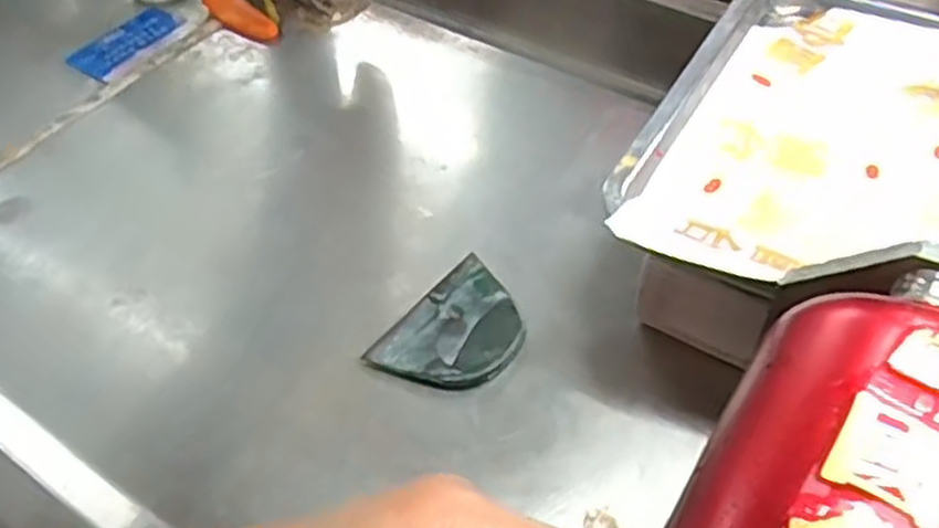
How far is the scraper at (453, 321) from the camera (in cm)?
43.0
